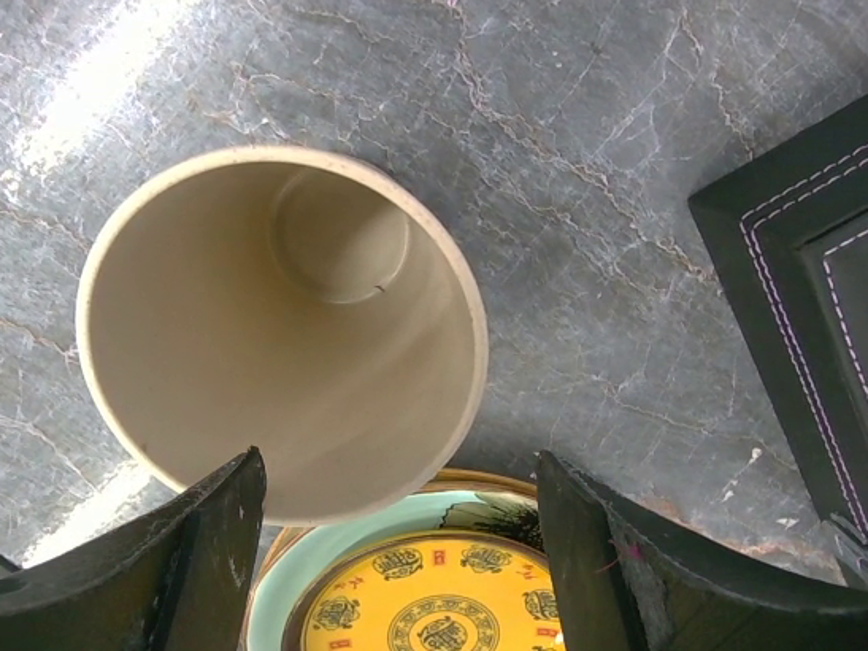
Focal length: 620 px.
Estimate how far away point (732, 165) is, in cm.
23.9
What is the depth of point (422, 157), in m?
0.236
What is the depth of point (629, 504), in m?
0.106
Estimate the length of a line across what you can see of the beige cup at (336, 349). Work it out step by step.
Real size: about 8.4 cm
Edges: (88, 260), (478, 401)
Size in the image = sqrt((478 - 88)^2 + (401 - 260)^2) = 415 px
